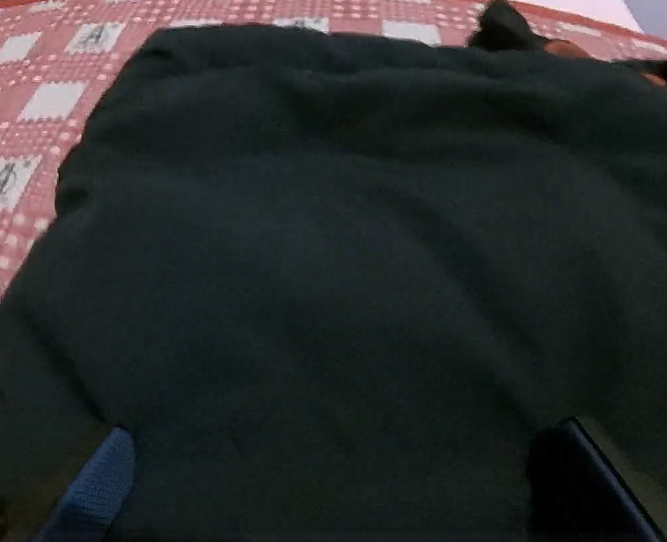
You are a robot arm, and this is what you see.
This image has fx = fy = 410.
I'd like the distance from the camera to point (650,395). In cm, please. 10.5
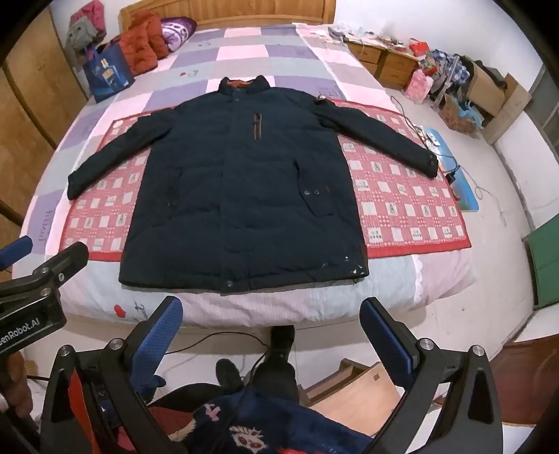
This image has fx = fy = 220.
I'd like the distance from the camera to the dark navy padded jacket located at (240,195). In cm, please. 54.1
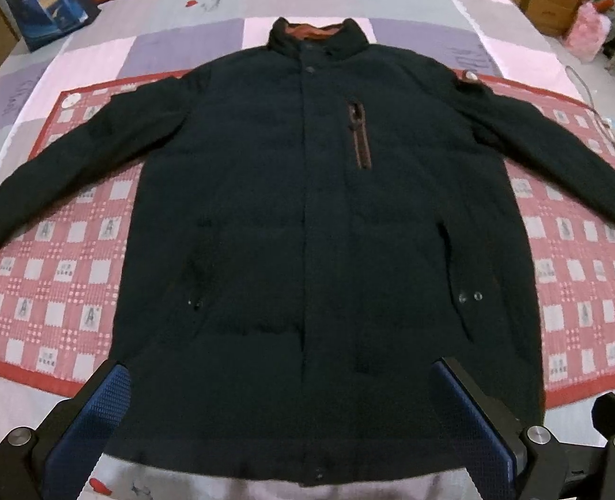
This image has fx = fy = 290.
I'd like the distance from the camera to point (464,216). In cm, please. 41.1
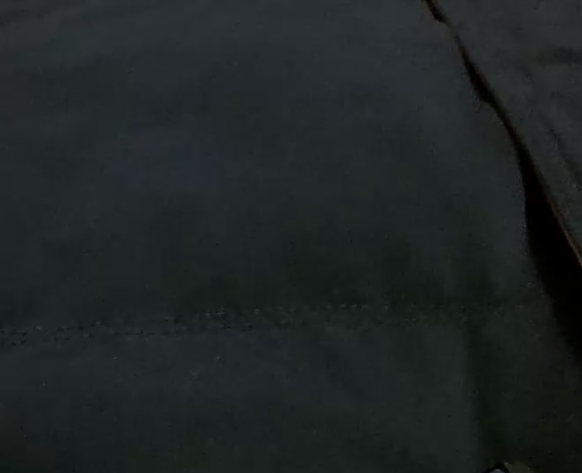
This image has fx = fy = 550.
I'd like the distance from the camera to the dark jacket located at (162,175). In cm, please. 12.1
